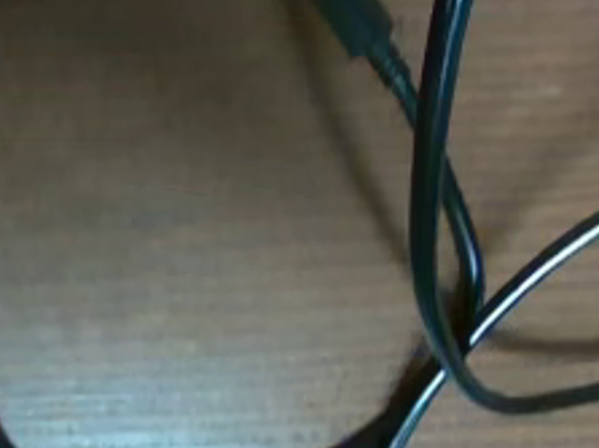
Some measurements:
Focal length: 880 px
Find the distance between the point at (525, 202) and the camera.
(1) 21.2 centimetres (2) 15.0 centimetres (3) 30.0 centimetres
1

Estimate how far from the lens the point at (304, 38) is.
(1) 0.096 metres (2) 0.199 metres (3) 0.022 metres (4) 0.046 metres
2

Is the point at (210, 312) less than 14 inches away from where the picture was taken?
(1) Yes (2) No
1

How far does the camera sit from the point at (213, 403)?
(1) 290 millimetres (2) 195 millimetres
2

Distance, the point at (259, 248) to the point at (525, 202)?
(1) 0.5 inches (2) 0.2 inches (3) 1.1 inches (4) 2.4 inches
4

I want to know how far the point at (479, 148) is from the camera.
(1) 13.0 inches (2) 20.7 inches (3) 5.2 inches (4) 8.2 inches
4

